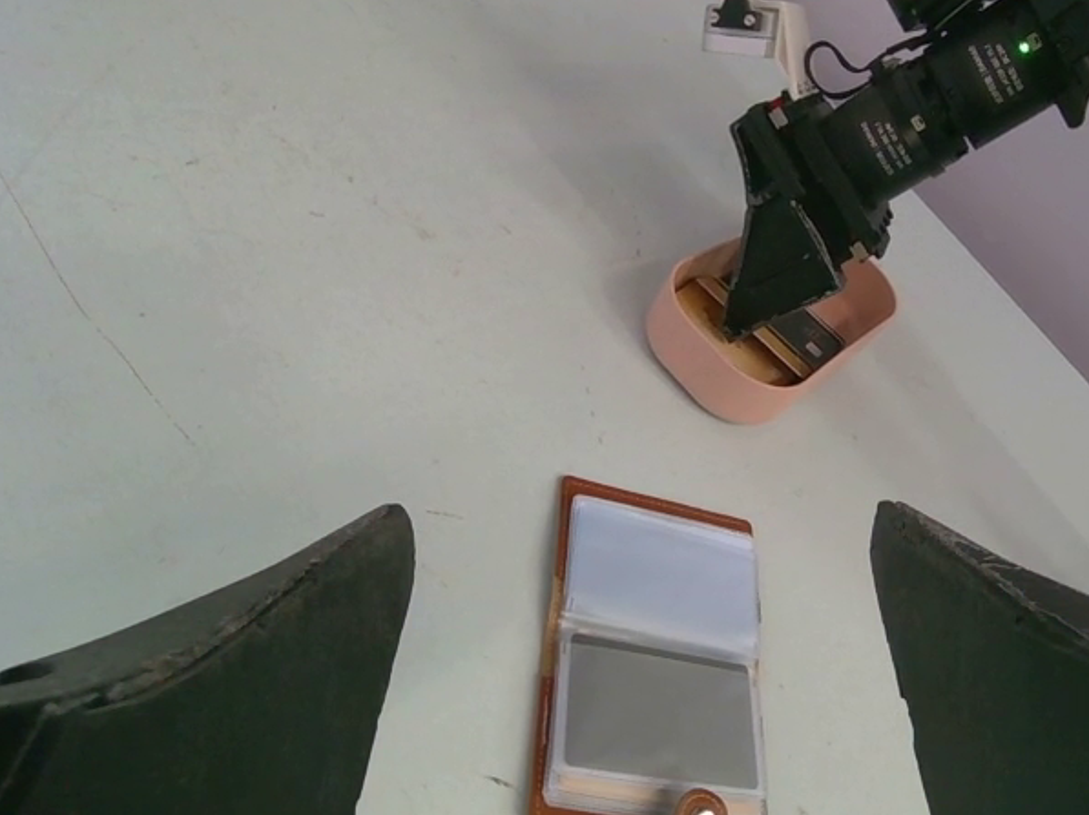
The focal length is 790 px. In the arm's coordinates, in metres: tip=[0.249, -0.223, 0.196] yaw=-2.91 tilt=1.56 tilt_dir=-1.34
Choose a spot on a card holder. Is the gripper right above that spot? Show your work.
Card holder: pixel (648, 730)
Where the gripper would land: (427, 776)
Error right in the image ≈ 0.083 m
Error up in the image ≈ 0.024 m
Image right, in the arm's axes = (cos(yaw), sin(yaw)) = (cos(-2.91), sin(-2.91)) = (-0.973, -0.230)
Image up, in the arm's axes = (-sin(yaw), cos(yaw)) = (0.230, -0.973)
Move = error right × image right + error up × image up = 0.083 × (-0.973, -0.230) + 0.024 × (0.230, -0.973) = (-0.075, -0.042) m
Goal = tip + move = (0.249, -0.223) + (-0.075, -0.042) = (0.174, -0.265) m
Distance to move = √((-0.075)² + (-0.042)²) = 0.086 m
Lined up (within 0.02 m)? 0.086 ≥ 0.02, so no
